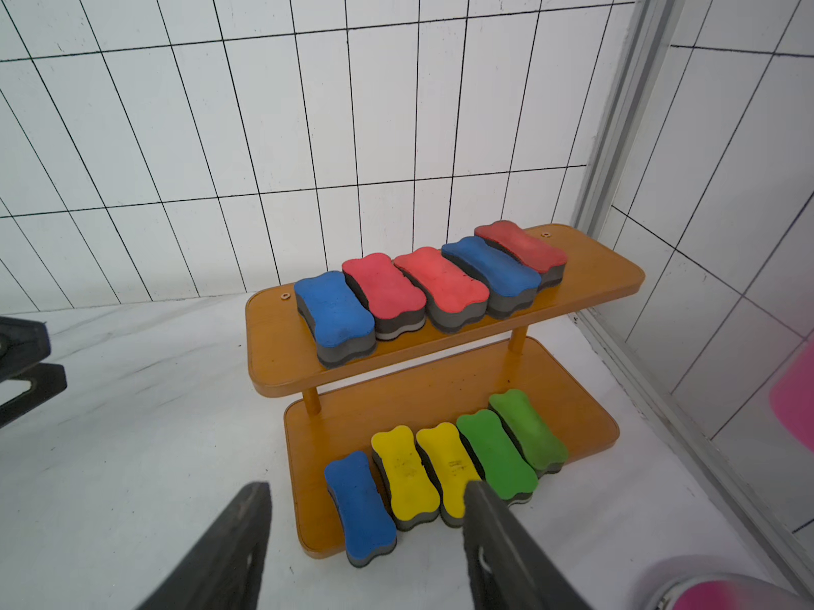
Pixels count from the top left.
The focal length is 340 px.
A grasp on the blue eraser at x=367, y=522 requires a jaw opening of about 33 mm.
Measured from the camera, the blue eraser at x=367, y=522 is 251 mm away.
